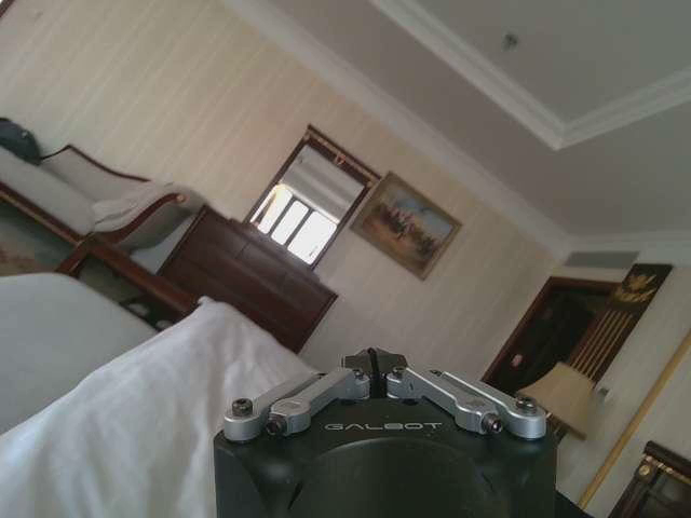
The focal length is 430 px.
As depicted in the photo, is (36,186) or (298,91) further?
(298,91)

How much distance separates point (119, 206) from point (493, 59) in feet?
8.546

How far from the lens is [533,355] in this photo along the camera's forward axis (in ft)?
12.114

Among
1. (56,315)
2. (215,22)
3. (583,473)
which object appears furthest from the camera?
(215,22)

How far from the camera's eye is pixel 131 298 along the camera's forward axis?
116.60 inches

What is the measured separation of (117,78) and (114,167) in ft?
2.337

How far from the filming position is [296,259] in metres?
3.563

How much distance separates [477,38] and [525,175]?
1.249m

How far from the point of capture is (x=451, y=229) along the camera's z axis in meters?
3.770

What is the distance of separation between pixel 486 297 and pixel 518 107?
1.711 m

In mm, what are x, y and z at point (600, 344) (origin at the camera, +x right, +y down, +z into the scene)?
(1685, 531, 2823)

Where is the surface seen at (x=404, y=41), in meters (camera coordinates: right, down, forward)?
(0.371, -1.471, 2.786)

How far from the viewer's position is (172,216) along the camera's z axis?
9.785 ft

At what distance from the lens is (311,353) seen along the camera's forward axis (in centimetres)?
363.3

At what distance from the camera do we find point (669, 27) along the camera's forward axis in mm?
1802

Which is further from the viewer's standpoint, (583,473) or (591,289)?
(591,289)

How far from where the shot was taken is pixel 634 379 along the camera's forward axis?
2.471 metres

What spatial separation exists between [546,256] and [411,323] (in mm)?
1409

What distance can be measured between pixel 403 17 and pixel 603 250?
239.1cm

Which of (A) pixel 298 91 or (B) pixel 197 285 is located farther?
(A) pixel 298 91

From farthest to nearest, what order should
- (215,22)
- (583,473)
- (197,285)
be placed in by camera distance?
1. (215,22)
2. (197,285)
3. (583,473)

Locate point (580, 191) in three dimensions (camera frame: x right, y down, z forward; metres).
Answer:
(1.710, -0.542, 3.120)

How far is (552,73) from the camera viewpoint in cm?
242.5
